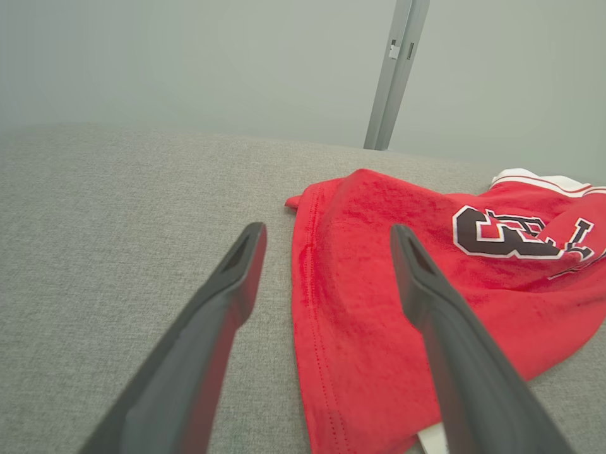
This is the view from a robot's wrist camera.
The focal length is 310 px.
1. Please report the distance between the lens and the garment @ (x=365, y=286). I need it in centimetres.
The garment @ (x=365, y=286) sits about 21.4 centimetres away.
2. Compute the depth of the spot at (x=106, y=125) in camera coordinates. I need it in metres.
I'd say 0.431 metres.
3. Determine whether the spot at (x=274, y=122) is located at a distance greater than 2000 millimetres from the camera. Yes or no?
no
